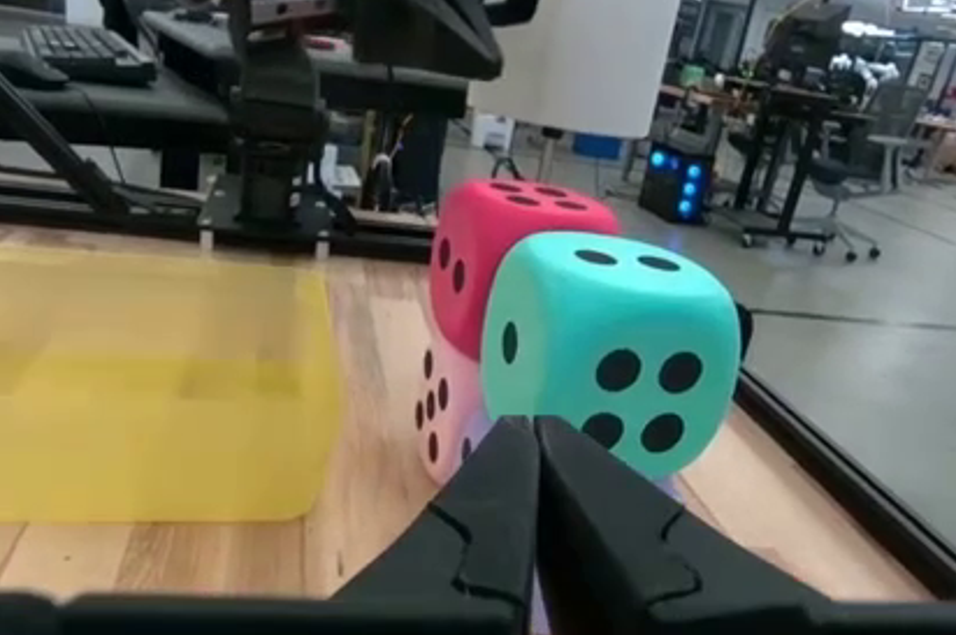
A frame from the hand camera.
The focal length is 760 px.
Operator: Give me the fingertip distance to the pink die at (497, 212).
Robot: Roughly 248 mm
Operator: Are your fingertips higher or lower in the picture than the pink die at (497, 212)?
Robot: Lower
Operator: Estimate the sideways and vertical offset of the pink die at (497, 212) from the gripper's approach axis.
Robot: Right 5 mm, down 23 mm
